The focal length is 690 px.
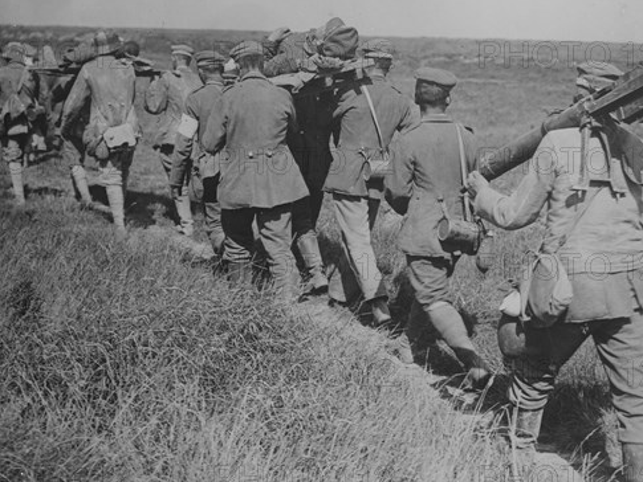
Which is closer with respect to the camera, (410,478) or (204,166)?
(410,478)

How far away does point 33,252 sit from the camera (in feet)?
17.8

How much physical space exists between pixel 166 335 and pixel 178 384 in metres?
0.46

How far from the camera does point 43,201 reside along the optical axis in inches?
359

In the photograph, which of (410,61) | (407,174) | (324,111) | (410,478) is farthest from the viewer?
(410,61)

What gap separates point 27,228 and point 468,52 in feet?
175

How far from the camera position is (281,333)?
4.18 metres

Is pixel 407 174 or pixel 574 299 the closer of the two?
pixel 574 299

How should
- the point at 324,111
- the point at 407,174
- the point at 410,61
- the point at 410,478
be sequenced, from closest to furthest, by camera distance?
the point at 410,478 → the point at 407,174 → the point at 324,111 → the point at 410,61

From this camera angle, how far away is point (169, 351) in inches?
151

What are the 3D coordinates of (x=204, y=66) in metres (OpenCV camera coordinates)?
(-1.21, -1.81, 7.11)

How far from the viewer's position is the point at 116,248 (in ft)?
18.8

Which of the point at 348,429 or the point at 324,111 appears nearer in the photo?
the point at 348,429

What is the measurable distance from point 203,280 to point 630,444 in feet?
9.60

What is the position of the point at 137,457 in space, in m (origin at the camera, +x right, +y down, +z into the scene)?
(-0.82, 0.97, 3.12)

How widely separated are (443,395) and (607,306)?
160 centimetres

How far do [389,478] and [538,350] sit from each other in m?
1.05

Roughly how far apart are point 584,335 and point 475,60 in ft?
149

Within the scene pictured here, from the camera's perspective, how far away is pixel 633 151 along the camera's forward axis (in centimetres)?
317

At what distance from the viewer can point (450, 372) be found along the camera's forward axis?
4.91 metres

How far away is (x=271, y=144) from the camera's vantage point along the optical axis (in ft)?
17.7

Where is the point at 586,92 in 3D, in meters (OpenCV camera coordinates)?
(1.32, -0.74, 3.36)

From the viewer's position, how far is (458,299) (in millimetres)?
5655
